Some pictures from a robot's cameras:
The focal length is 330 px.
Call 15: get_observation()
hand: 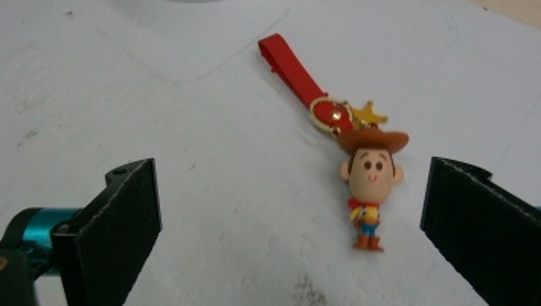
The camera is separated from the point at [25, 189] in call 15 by 20.7 cm.
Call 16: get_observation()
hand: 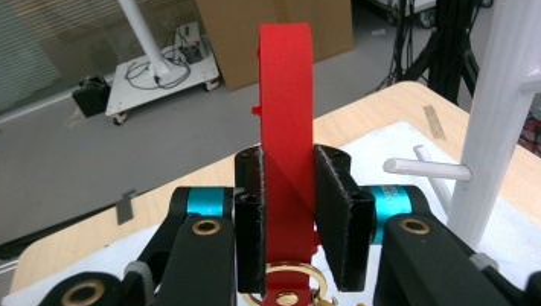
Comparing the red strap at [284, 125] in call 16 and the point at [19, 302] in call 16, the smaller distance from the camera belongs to the red strap at [284, 125] in call 16.
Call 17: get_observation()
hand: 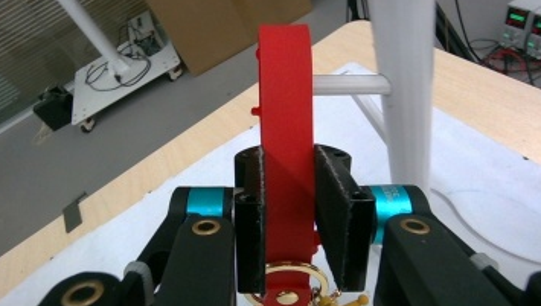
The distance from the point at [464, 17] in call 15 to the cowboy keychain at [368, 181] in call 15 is 20.4 cm.
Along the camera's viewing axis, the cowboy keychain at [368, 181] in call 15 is 19.0 cm out.
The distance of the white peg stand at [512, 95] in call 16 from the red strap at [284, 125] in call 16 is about 9.2 cm.
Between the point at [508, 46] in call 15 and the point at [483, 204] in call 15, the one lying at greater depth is the point at [508, 46] in call 15.
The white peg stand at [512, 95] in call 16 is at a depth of 12.9 cm.
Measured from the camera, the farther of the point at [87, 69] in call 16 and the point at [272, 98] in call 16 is the point at [87, 69] in call 16.
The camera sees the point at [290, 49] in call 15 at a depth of 25.7 cm.
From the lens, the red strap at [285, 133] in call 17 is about 10.2 cm away.
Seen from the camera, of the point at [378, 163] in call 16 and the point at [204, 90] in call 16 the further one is the point at [204, 90] in call 16.
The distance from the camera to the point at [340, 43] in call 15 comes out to 28.1 cm.
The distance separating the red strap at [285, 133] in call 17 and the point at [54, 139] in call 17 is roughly 206.6 cm.
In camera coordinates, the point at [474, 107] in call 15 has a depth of 24.4 cm.
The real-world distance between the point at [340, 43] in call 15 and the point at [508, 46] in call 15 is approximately 13.3 cm.
